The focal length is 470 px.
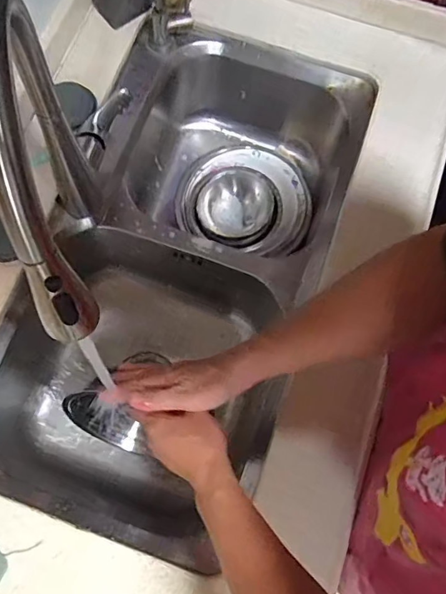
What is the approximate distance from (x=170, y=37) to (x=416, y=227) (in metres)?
0.49

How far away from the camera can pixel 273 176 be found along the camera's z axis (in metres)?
0.86

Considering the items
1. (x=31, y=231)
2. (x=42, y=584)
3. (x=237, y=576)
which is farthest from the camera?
(x=42, y=584)

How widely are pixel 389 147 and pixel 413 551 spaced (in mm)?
558

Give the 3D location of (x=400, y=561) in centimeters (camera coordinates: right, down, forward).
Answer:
(14.6, 22.0, 39.8)

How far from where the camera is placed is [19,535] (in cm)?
54.5

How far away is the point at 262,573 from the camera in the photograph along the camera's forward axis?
1.321 ft

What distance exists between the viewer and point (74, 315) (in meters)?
0.37

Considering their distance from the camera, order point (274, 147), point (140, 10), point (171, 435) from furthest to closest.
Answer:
1. point (274, 147)
2. point (140, 10)
3. point (171, 435)

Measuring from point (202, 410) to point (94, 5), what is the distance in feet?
2.12

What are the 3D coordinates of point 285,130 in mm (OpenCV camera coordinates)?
(117, -320, 919)

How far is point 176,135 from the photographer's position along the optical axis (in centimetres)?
93.3

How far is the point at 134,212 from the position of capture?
710 mm

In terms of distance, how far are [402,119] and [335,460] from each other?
1.732ft

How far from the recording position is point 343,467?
63.2 cm

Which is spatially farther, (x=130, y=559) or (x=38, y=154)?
(x=38, y=154)

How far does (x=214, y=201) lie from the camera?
2.715ft

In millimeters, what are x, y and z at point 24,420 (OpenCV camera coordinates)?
(-330, 205, 755)

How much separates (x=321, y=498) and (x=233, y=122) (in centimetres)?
68.3

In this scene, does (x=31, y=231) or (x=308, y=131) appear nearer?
(x=31, y=231)

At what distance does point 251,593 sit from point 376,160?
587 millimetres

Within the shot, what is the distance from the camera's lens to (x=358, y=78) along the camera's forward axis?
2.562 feet

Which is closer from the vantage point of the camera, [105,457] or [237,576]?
[237,576]
